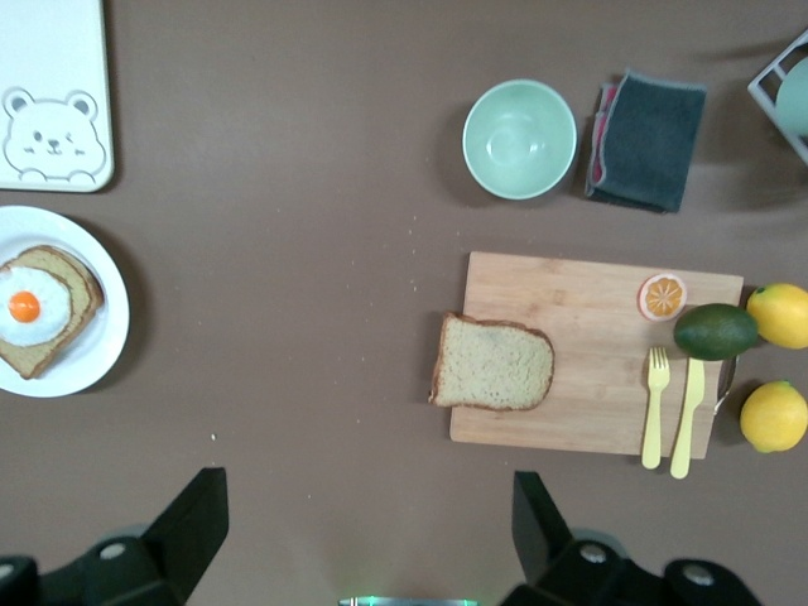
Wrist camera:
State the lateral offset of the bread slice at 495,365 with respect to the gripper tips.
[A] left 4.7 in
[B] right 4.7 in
B
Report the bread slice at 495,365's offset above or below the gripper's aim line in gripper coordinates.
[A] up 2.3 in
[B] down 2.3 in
B
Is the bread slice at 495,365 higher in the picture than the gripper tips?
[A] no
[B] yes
B
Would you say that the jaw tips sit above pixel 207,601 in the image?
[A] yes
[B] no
A
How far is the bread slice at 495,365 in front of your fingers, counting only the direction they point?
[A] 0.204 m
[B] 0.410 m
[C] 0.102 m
B
